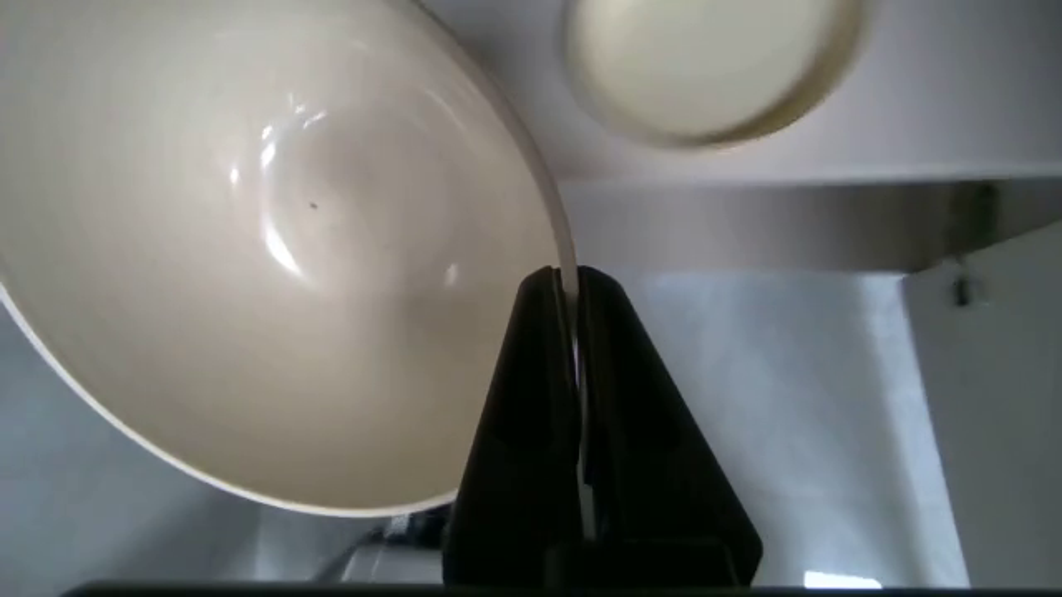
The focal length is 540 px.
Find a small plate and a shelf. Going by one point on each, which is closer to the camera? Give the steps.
Small plate: pixel (706, 58), depth ≈ 30.3 cm
Shelf: pixel (930, 133), depth ≈ 26.7 cm
Depths: 26.7 < 30.3
Closer to the camera: shelf
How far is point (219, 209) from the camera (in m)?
0.172
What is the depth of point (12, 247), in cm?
13.9
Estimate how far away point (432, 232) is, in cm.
16.8
